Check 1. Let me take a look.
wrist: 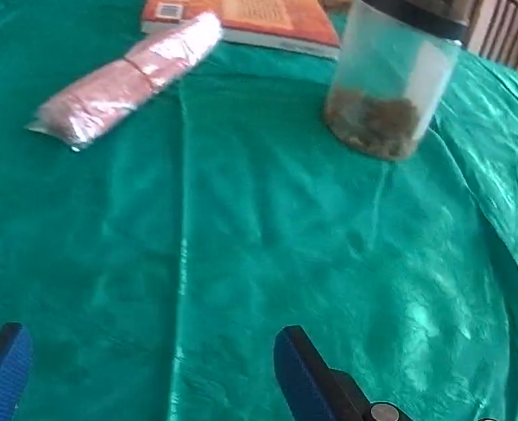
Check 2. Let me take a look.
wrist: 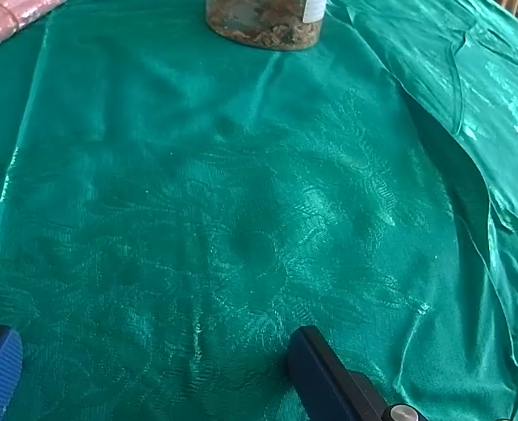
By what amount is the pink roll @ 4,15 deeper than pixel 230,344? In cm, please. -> 9.0
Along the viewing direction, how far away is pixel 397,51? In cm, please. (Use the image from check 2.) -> 28.0
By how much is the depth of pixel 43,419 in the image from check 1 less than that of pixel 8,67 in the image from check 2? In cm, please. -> 8.3
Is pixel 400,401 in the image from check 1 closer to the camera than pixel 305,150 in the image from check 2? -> yes
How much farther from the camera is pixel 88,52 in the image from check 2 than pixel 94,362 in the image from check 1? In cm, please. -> 8.0
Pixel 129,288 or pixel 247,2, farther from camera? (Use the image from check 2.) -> pixel 247,2
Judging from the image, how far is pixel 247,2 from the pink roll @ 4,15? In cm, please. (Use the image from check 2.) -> 16.3
